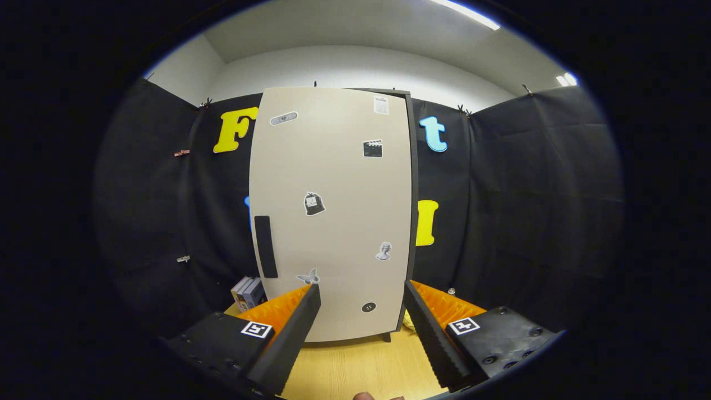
For this photo, is the spot at [378, 179] or the spot at [255, 103] closer to the camera?
Options: the spot at [378, 179] | the spot at [255, 103]
-> the spot at [378, 179]
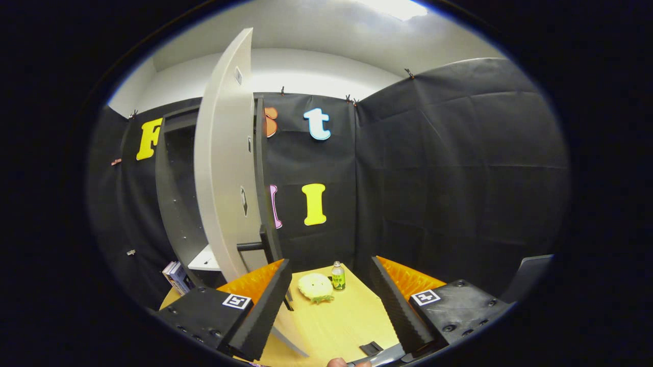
For this photo, is the small bottle at [337, 276] or the spot at [368, 85] closer to the camera?
Options: the spot at [368, 85] | the small bottle at [337, 276]
-> the small bottle at [337, 276]
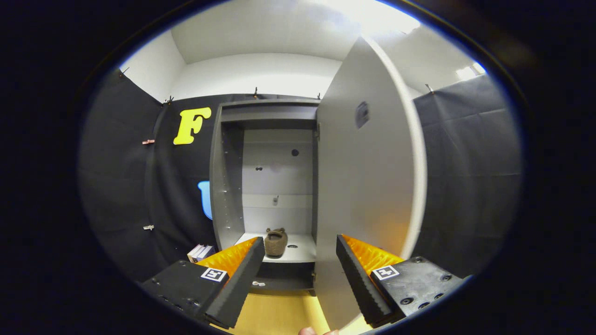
For this photo, is the grey shoe cabinet at [223, 186] or the spot at [188, 243] closer to the camera?
Options: the spot at [188, 243] | the grey shoe cabinet at [223, 186]
-> the grey shoe cabinet at [223, 186]
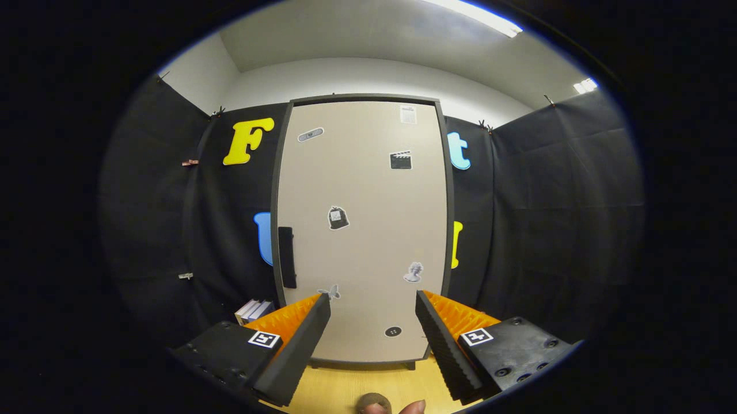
For this photo, is the spot at [264, 192] or the handle at [286, 257] closer to the camera?
Options: the spot at [264, 192] | the handle at [286, 257]
-> the handle at [286, 257]
